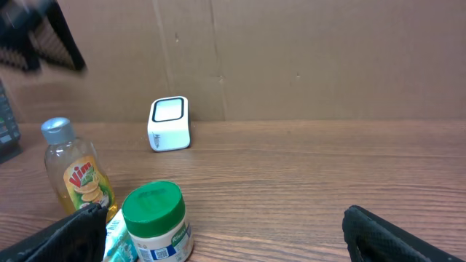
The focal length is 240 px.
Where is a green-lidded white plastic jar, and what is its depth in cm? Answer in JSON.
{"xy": [154, 208], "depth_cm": 25.0}
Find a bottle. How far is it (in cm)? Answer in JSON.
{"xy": [78, 178], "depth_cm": 30.5}
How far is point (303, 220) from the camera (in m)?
0.320
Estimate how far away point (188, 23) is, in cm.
56.8
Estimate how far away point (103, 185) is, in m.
0.339
